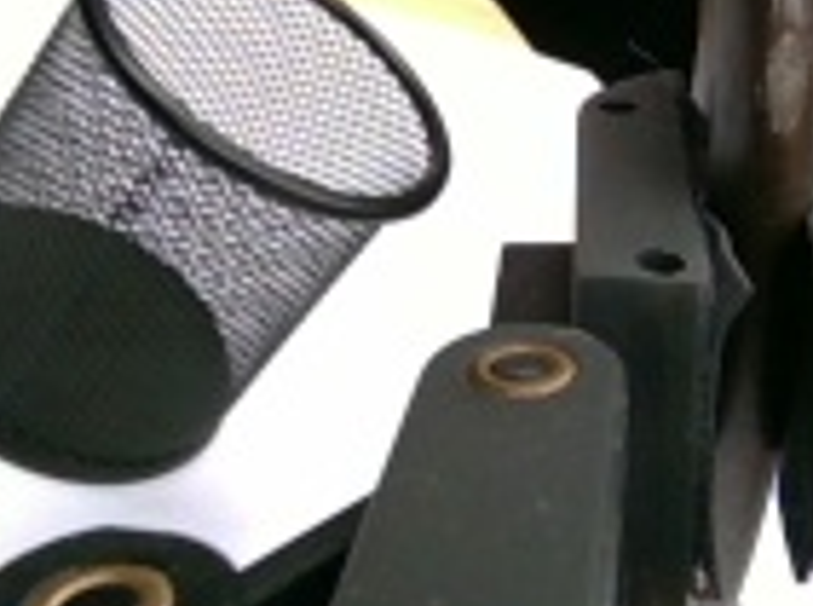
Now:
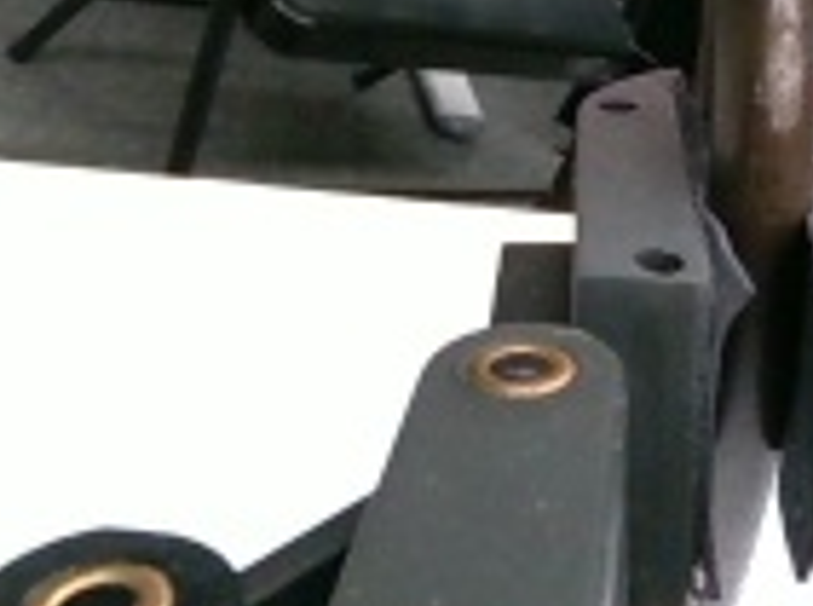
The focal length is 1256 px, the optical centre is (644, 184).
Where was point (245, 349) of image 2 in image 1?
out of view
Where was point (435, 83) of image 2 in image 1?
out of view
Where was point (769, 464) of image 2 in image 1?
on the gripper
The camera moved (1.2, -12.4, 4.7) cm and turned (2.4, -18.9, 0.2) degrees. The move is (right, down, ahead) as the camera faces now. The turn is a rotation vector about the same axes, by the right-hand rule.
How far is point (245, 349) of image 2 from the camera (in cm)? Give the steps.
Same point in image 1: out of view, so can't triangulate
Depth: about 39.5 cm
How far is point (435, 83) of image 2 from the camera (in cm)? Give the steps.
Same point in image 1: out of view, so can't triangulate
Depth: about 161.9 cm
